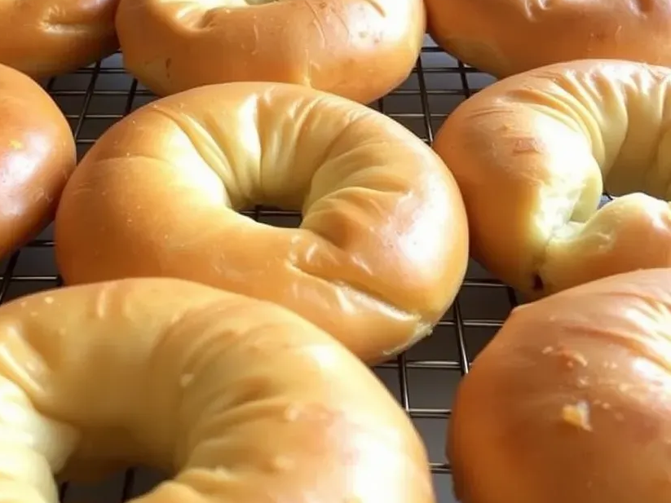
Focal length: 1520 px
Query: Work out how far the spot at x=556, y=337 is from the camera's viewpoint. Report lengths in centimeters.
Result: Maybe 33.2 centimeters.
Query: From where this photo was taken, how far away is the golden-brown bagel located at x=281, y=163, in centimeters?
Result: About 41.1 centimeters from the camera.
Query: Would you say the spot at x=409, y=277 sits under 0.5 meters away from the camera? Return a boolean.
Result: true
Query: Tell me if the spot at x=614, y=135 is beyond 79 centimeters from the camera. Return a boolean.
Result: false
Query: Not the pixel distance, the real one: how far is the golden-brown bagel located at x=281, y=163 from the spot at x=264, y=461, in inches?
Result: Straight line: 5.1 inches.
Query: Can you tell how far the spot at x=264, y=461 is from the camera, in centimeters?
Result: Roughly 29.7 centimeters from the viewpoint.
